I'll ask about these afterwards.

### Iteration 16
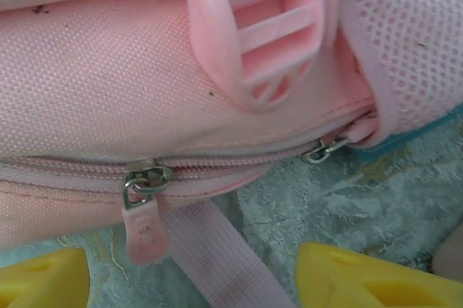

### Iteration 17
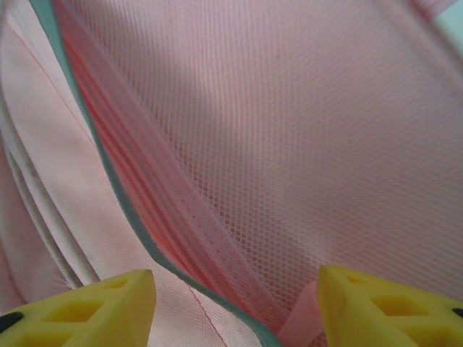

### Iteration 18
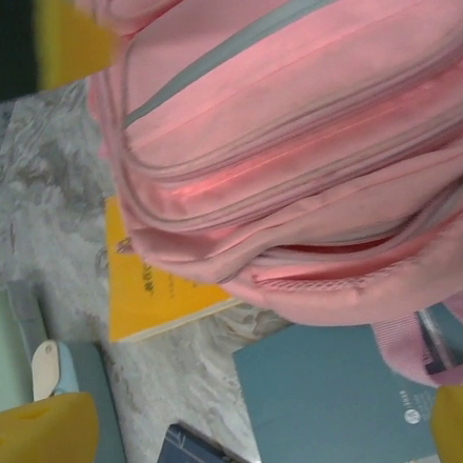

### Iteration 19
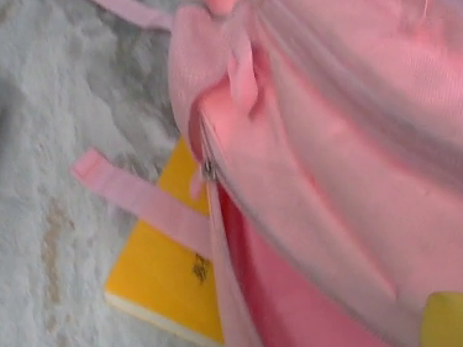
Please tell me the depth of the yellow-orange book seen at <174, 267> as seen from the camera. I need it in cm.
About 29.1cm.
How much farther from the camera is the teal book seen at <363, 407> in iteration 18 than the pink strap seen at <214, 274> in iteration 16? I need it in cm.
8.0cm.
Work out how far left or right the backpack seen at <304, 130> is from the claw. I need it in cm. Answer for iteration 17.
Right 2.5cm.
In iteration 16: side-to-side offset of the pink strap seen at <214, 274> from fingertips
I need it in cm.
Right 1.0cm.
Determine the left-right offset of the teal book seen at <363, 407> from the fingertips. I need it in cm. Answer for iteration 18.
Right 5.6cm.
